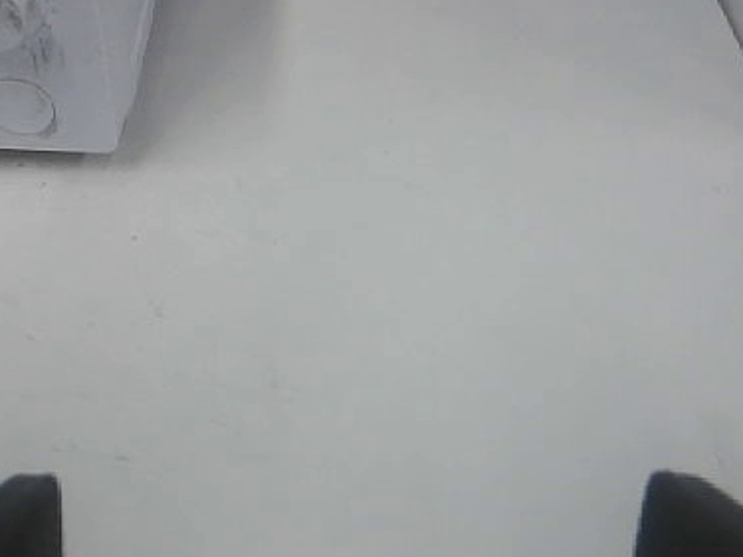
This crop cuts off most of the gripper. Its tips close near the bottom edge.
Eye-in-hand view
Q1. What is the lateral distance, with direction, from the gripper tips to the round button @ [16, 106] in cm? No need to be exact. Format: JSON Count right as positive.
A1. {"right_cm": -16}

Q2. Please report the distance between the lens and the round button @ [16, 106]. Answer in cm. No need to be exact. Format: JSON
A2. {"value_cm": 50}

